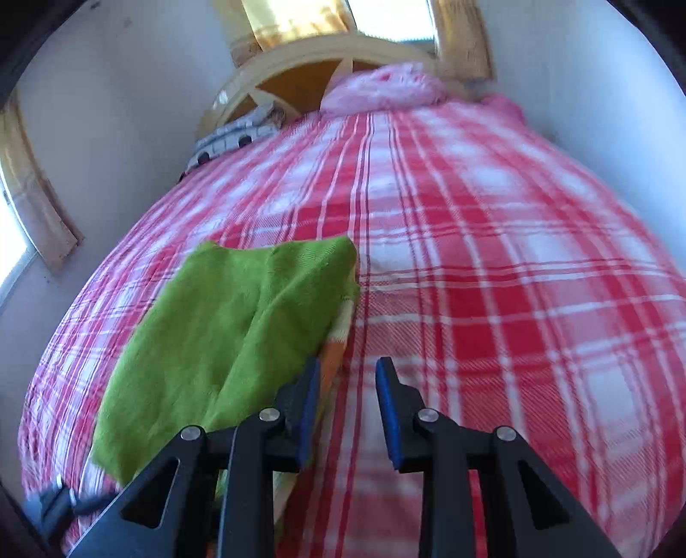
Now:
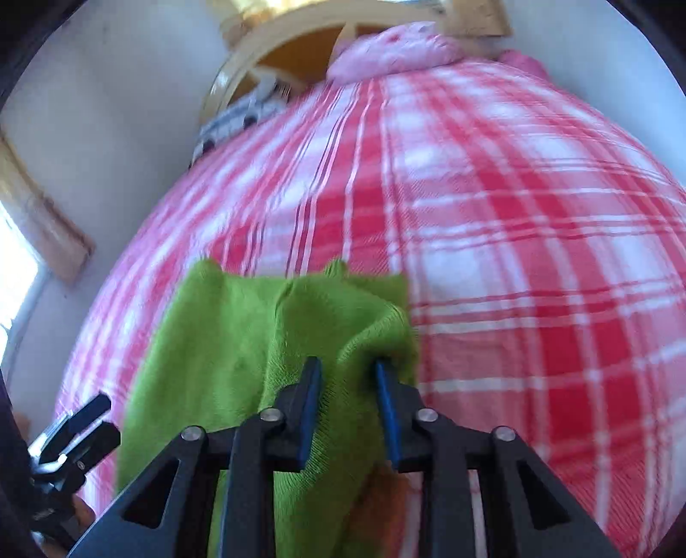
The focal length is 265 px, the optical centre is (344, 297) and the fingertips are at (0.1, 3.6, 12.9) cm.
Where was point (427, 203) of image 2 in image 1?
[380, 214]
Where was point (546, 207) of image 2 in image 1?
[470, 216]
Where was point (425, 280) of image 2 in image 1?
[369, 259]
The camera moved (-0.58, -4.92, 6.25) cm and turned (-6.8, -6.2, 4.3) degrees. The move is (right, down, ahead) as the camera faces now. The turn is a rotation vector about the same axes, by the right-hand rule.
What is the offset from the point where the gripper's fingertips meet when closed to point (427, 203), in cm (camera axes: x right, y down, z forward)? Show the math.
In image 1: (380, 214)
Lens distortion: too large to triangulate
Depth: about 18.5 cm
Right of the camera: about 6.3 cm
Down from the camera: about -7.1 cm
From the fingertips = (right, down, depth) - fingertips = (6.3, -7.1, 18.5) - (0.1, 3.6, 12.9) = (6.2, -10.7, 5.6) cm
Is that point where the fingertips would close? no
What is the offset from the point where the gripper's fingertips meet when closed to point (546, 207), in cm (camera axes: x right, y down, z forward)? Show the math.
In image 1: (470, 216)
Lens distortion: too large to triangulate
Depth: about 13.9 cm
Right of the camera: about 14.4 cm
Down from the camera: about -6.4 cm
From the fingertips = (right, down, depth) - fingertips = (14.4, -6.4, 13.9) - (0.1, 3.6, 12.9) = (14.3, -10.0, 1.0) cm
Is that point where the fingertips would close? no
